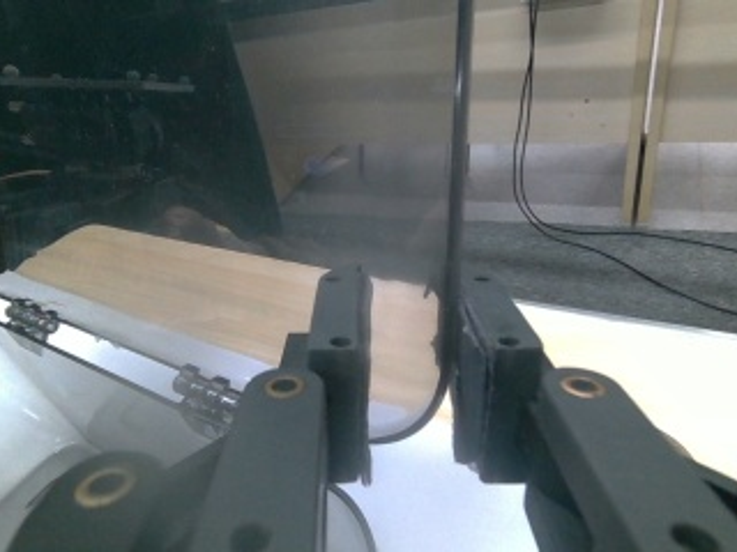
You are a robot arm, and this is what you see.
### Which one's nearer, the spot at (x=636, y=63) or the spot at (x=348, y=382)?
the spot at (x=348, y=382)

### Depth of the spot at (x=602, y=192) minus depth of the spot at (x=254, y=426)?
approximately 55.4 inches

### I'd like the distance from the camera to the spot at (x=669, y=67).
approximately 41.7 inches

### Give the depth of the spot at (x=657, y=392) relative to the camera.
approximately 9.4 inches

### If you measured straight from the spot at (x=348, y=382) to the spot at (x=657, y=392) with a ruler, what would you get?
approximately 8.6 inches

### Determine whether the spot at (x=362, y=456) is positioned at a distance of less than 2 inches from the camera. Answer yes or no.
no

